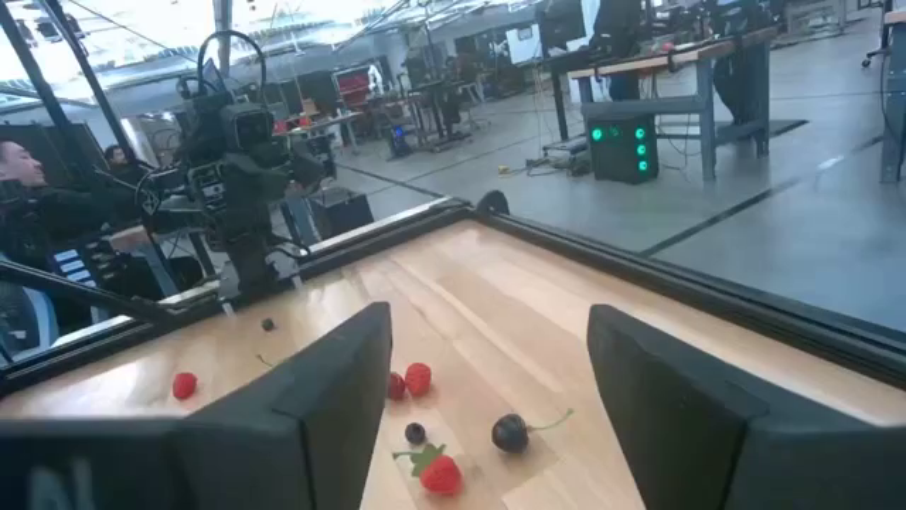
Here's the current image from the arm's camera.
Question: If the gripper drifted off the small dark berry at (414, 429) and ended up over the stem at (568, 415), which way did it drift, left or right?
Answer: right

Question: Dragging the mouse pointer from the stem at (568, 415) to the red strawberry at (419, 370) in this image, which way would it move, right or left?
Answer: left

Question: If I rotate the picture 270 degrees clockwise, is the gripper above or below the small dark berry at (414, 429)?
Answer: above

